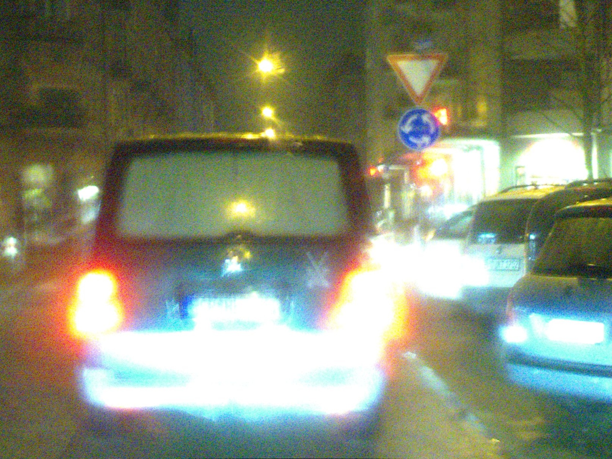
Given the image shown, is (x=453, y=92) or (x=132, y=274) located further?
(x=453, y=92)

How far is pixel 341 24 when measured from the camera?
60.3 ft

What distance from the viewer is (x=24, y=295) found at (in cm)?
2195

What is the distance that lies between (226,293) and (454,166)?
11.3m

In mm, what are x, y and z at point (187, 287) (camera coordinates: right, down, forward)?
(-674, 328, 7428)

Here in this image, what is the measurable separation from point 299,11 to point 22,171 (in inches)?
1400

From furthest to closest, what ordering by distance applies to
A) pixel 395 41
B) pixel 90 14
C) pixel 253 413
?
pixel 90 14
pixel 395 41
pixel 253 413

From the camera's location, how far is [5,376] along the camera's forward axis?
38.1ft

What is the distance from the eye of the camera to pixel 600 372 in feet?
26.3

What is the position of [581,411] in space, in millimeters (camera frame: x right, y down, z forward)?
(1773, 1161, 8451)

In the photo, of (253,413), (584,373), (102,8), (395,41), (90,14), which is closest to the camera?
(253,413)

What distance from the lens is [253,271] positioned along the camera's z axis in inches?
294

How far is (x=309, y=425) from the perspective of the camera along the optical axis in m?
7.48

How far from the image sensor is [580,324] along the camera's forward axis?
26.8 feet

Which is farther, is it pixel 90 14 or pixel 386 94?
pixel 90 14

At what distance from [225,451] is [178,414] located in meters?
0.35

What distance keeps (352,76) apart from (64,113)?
116 feet

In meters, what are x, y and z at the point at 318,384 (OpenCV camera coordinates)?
(0.07, 0.87, 7.41)

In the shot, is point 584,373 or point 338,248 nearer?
point 338,248

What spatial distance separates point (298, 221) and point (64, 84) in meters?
46.2

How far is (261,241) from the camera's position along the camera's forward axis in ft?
24.6

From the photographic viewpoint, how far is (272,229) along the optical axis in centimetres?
752

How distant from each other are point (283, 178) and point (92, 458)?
1959mm
